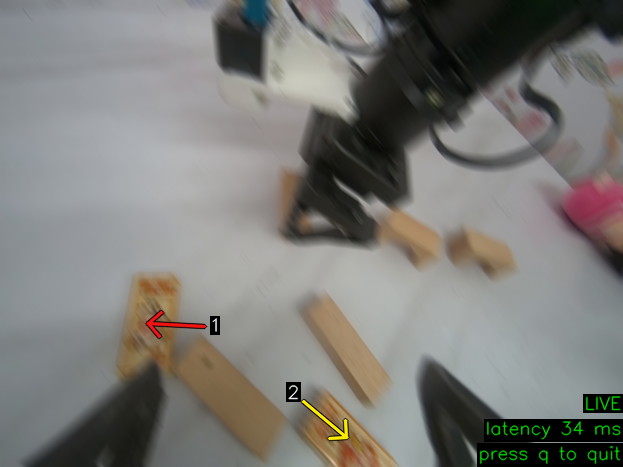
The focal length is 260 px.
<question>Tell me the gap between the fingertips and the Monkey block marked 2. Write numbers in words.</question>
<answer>One hundred fourteen millimetres</answer>
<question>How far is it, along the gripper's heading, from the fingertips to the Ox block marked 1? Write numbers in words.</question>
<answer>Sixty-six millimetres</answer>
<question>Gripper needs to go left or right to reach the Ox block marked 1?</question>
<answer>Left</answer>
